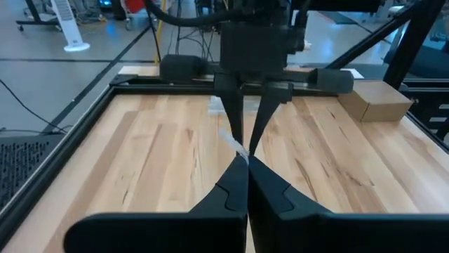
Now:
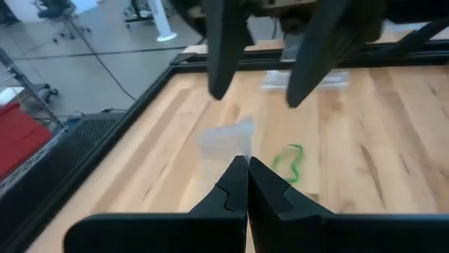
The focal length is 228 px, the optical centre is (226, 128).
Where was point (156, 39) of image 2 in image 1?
[62, 49]
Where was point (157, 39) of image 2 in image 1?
[64, 49]
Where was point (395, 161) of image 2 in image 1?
[319, 168]
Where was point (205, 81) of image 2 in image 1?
[152, 103]
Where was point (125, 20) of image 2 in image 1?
[17, 21]
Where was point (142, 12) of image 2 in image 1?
[41, 15]
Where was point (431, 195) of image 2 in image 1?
[343, 190]
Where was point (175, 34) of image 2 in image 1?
[88, 45]
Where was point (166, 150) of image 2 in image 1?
[125, 175]
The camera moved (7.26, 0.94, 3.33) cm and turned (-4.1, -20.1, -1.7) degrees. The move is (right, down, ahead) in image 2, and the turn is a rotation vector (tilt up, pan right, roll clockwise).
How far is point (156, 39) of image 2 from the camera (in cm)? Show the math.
Match in image 1: (62, 49)
Lens distortion: small
With the camera's turn undone = (62, 49) rotated by (4.1, 20.1, 1.7) degrees = (162, 41)
Parallax in x = 162 − 156 = 6 px, too small to triangulate
Estimated depth ≈ 344.4 cm
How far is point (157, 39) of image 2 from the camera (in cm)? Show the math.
Match in image 1: (64, 49)
Lens distortion: small
With the camera's turn undone = (64, 49) rotated by (4.1, 20.1, 1.7) degrees = (163, 41)
Parallax in x = 163 − 157 = 6 px, too small to triangulate
Estimated depth ≈ 342.9 cm
